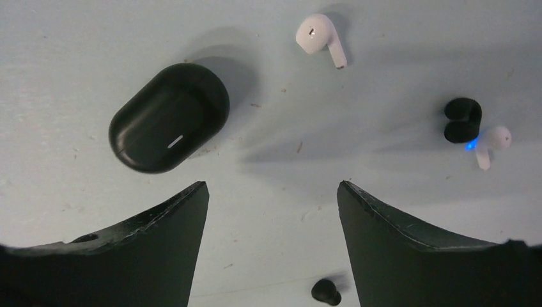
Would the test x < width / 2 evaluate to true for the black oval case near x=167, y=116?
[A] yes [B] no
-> [A] yes
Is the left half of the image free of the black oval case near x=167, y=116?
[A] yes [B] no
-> [B] no
